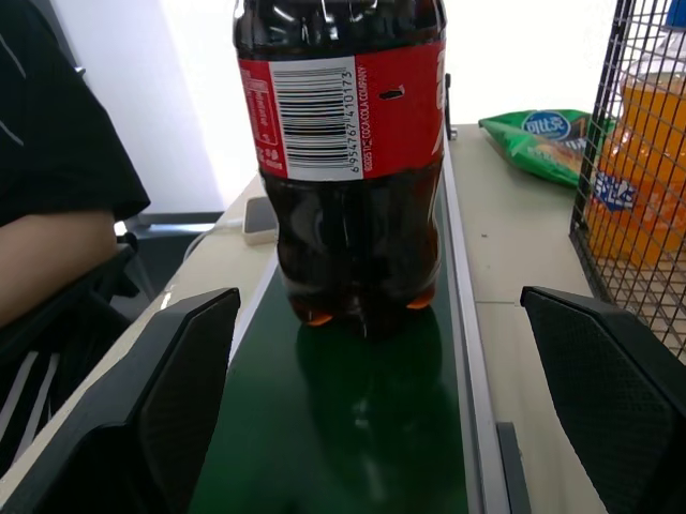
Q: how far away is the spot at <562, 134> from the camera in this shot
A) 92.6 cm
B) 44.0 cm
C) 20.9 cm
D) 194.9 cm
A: B
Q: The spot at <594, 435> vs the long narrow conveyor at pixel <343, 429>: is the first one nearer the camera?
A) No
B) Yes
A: B
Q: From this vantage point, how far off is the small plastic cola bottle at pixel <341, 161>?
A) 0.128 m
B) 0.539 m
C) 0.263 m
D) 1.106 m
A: A
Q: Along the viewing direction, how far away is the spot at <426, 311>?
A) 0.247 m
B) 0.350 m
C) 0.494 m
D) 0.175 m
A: D
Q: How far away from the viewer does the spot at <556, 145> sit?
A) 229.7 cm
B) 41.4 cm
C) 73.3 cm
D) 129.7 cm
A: B
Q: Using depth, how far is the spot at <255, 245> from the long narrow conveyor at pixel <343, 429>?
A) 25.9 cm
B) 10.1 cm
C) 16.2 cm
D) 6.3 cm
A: A
